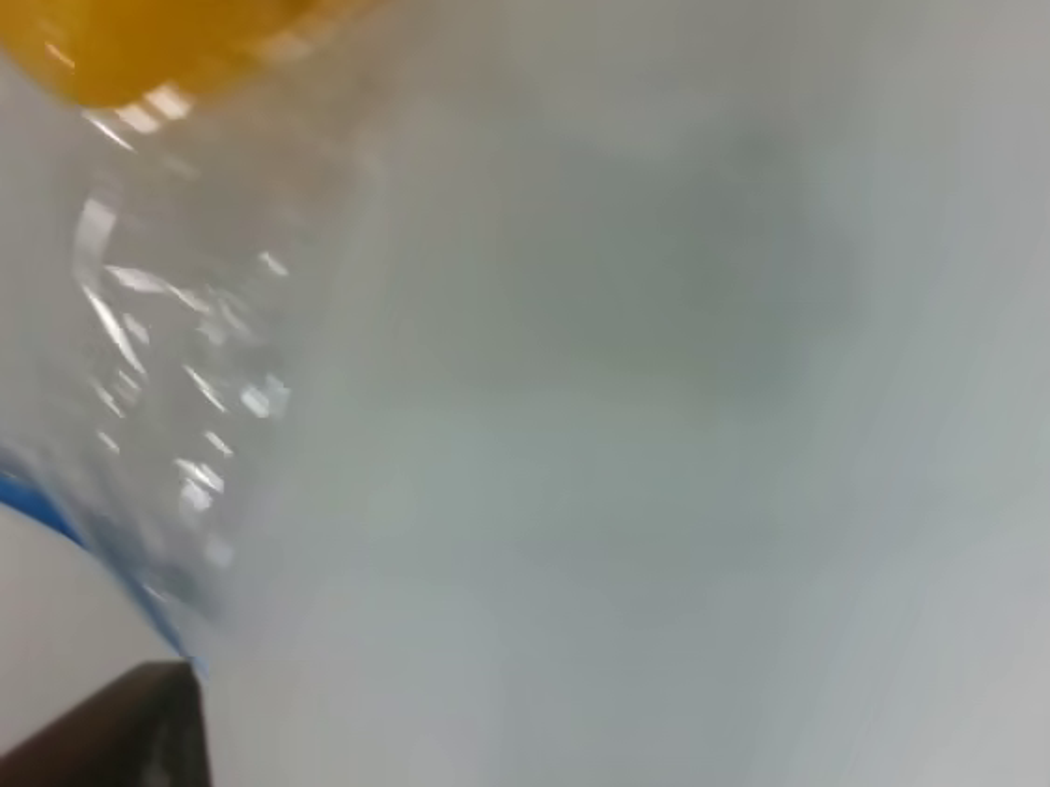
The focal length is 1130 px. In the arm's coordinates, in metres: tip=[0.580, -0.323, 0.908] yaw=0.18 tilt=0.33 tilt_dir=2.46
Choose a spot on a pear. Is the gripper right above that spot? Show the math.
Pear: at (170, 38)
Spot straight below the gripper: (731, 476)
Gap right in the picture ≈ -0.137 m
Gap up in the picture ≈ 0.103 m
Picture right, in the arm's axes = (cos(yaw), sin(yaw)) = (cos(0.18), sin(0.18)) = (0.984, 0.179)
Picture up, in the arm's axes = (-sin(yaw), cos(yaw)) = (-0.179, 0.984)
Move = gap right × picture right + gap up × picture up = -0.137 × (0.984, 0.179) + 0.103 × (-0.179, 0.984) = (-0.153, 0.077) m
Goal = tip + move = (0.580, -0.323) + (-0.153, 0.077) = (0.427, -0.246) m
Distance to move = √((-0.153)² + 0.077²) = 0.171 m
Lined up (within 0.02 m)? 0.171 ≥ 0.02, so no
